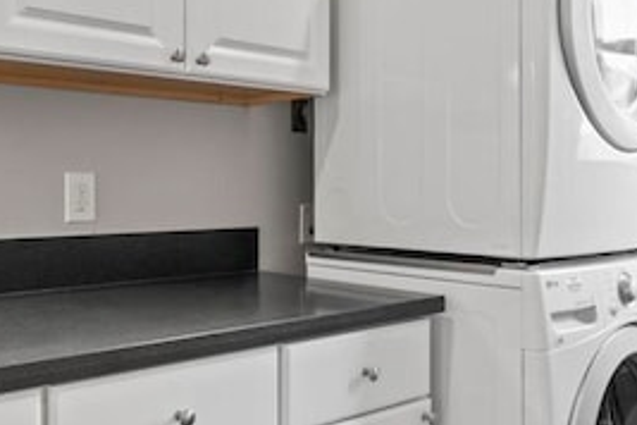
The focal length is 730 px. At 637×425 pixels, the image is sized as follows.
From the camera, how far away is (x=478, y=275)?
1.74 meters

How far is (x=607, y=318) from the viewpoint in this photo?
1.81m

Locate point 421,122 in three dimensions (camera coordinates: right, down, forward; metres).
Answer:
(0.24, -0.22, 1.86)

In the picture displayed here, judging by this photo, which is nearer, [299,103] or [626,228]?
[626,228]

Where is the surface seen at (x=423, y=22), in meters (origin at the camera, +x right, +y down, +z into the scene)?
(0.25, -0.47, 1.84)

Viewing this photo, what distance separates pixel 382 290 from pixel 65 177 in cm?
85

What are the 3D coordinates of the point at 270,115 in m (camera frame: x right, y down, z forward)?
(-0.16, -0.30, 2.29)

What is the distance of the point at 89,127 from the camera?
6.06 ft

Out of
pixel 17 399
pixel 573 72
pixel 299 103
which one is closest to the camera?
pixel 17 399

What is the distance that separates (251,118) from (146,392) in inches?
46.7

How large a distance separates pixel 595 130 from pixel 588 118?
40 millimetres

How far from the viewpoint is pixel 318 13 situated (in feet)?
6.37

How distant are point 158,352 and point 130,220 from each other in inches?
31.4

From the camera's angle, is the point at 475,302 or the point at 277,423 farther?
the point at 475,302

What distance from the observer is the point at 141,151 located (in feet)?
6.44

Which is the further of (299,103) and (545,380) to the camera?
(299,103)

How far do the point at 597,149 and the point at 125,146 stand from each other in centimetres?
116

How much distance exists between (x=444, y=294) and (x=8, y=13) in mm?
1160

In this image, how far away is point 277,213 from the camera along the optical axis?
232cm

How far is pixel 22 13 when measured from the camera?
1.37m

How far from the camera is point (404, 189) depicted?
6.23 ft

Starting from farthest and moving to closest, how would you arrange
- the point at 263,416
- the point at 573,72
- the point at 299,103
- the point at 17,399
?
the point at 299,103, the point at 573,72, the point at 263,416, the point at 17,399

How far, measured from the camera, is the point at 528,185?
164 cm
